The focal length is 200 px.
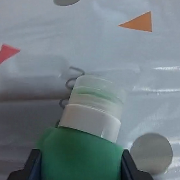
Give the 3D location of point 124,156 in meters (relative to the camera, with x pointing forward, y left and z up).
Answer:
(0.104, -0.019, -0.036)

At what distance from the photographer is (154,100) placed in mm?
144

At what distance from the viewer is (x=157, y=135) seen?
0.134m

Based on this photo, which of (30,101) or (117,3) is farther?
(117,3)

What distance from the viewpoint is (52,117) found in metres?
0.146

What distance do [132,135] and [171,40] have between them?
0.090m

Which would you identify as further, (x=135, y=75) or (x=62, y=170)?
(x=135, y=75)

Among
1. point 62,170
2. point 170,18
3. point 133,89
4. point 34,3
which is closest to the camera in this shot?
point 62,170

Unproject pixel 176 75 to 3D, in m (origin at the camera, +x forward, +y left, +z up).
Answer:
(0.149, -0.070, 0.012)

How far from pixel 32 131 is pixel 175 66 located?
0.408ft

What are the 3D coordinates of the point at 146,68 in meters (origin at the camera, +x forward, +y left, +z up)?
(0.155, -0.045, 0.017)

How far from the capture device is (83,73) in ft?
0.516

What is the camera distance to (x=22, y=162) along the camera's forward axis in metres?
0.134

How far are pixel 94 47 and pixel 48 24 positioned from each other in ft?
0.176

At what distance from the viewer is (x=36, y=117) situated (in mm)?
147

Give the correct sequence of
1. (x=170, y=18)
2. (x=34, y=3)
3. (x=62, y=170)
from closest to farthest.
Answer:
(x=62, y=170) < (x=170, y=18) < (x=34, y=3)

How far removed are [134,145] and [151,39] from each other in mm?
91

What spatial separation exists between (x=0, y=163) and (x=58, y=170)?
6.6 centimetres

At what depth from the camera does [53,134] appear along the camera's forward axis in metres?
0.108

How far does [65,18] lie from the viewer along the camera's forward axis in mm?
183

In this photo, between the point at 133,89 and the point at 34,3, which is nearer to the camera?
the point at 133,89

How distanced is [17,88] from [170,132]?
125 millimetres

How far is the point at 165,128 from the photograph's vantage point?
0.443 feet
